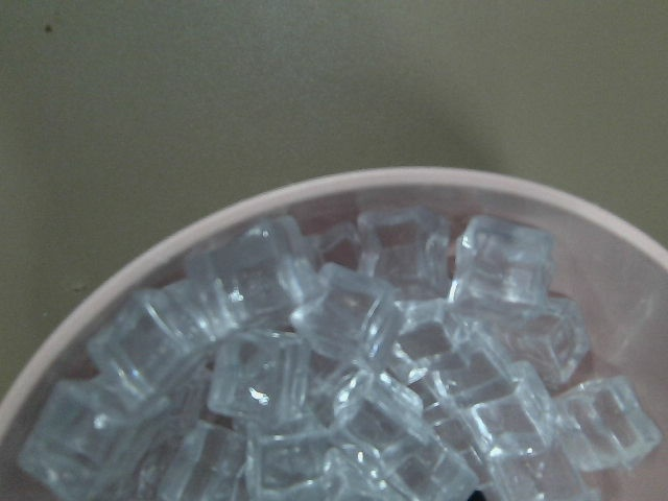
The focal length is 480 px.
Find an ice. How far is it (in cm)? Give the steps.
Pixel: (404, 240)
Edge pixels: (362, 252), (446, 252)
Span in pixels = 446 − 362 = 84 px
Real span ≈ 2.3 cm
Depth = focal length × real span ÷ span in pixels = 480 × 2.3 ÷ 84 = 13.1 cm
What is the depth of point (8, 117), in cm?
17.7
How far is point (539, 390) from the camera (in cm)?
15.8
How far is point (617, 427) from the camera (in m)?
0.157
